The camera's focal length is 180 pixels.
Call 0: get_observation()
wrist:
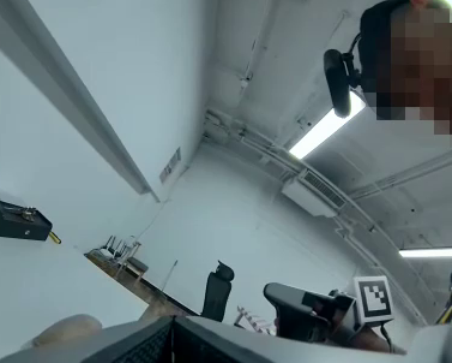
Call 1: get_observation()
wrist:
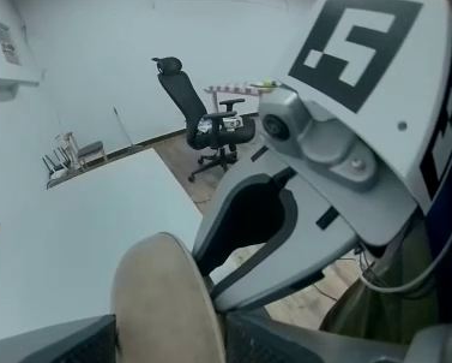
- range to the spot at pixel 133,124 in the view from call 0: 1.3 meters.
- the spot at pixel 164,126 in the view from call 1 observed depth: 2.8 meters.
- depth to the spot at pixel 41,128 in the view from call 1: 1.4 meters.
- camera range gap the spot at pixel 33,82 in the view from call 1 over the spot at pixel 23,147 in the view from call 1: 0.3 meters.
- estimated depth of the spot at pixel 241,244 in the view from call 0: 3.2 meters.
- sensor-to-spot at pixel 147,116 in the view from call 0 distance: 1.5 meters.
